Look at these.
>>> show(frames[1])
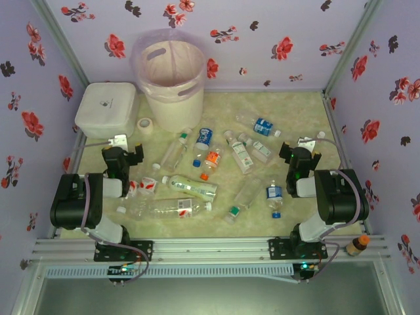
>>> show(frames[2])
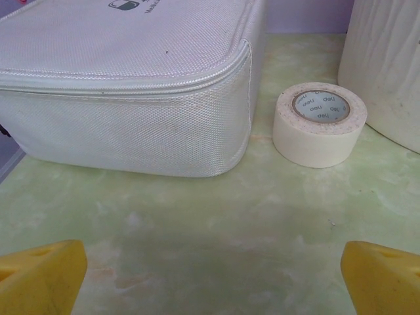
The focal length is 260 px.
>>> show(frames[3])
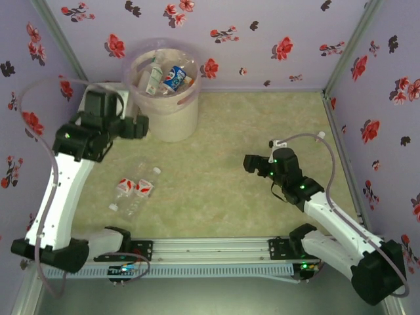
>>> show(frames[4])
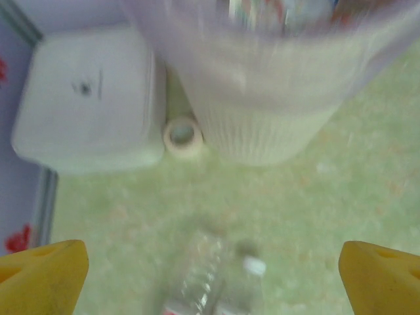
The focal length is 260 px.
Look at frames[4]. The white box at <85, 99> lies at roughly 42.3 cm from the camera.
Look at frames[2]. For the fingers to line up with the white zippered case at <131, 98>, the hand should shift 5.0 cm left.
